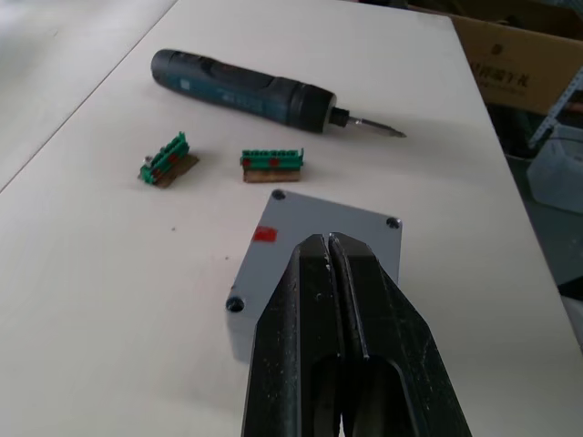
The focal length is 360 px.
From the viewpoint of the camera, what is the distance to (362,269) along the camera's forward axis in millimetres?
73

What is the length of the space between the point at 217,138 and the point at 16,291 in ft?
0.589

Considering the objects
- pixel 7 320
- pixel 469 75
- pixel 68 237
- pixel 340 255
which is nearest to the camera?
pixel 340 255

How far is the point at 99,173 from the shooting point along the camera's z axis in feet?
0.895

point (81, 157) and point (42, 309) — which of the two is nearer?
point (42, 309)

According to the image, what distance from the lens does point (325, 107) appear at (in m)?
0.302

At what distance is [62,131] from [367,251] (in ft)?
1.038

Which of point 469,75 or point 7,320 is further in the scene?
point 469,75

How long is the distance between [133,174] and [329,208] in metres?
0.167

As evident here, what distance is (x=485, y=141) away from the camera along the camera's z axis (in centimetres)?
34.0

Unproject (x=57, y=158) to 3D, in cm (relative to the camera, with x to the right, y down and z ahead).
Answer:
(-18.5, -4.6, 27.9)

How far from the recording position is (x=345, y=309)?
0.218 feet

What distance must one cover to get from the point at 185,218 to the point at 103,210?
2.27 inches

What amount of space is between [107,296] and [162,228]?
2.23 inches

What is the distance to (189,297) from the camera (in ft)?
0.701

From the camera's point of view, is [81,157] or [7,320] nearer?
[7,320]

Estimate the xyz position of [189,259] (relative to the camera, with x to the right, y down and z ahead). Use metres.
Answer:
(-0.066, 0.027, 0.231)

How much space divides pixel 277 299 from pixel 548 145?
1.469 meters

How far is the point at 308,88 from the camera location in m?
0.306

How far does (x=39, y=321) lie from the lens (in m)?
0.196

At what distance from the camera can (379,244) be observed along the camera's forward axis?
7.02 inches

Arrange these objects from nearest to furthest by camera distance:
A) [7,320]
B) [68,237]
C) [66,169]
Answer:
[7,320] < [68,237] < [66,169]

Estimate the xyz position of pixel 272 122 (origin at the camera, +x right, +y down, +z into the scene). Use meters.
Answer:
(-0.018, -0.088, 0.331)
